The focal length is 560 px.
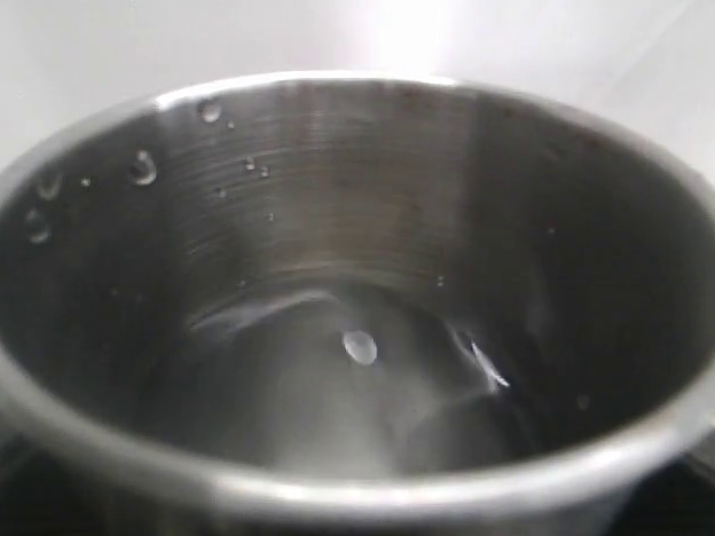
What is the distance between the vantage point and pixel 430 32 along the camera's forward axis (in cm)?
19.4

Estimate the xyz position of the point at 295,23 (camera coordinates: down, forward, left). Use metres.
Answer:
(-0.081, 0.183, 0.021)

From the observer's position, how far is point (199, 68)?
187mm

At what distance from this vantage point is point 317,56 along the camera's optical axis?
7.52 inches

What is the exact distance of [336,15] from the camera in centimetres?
18.4

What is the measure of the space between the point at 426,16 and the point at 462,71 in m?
0.024

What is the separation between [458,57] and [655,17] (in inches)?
2.89

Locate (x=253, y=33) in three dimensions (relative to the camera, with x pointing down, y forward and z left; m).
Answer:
(-0.077, 0.184, 0.034)

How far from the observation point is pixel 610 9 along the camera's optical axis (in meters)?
0.200

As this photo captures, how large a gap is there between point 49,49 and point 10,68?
14 mm

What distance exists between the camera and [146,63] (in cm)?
18.4

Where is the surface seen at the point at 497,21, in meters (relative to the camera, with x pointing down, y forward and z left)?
(-0.087, 0.196, -0.049)

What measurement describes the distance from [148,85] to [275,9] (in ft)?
0.164

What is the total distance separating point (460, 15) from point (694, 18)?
0.089m

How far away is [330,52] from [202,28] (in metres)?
0.043

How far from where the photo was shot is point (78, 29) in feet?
0.572

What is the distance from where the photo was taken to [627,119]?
22.6 cm

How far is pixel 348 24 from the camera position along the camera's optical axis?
18.6 centimetres
